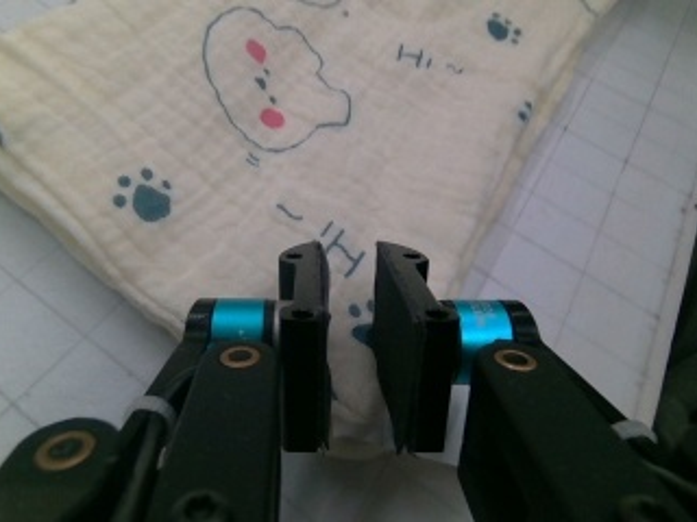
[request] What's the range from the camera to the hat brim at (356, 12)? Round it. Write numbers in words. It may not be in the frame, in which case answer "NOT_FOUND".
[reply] NOT_FOUND
[request] I'd like the distance from the camera to the surface at (495, 340). Round it. Write numbers in words.
[reply] eight centimetres
[request] Are the camera and the cream printed muslin cloth at (212, 142) less than 30 centimetres apart? True or false? It may not be in the frame, in which case answer "NOT_FOUND".
[reply] true
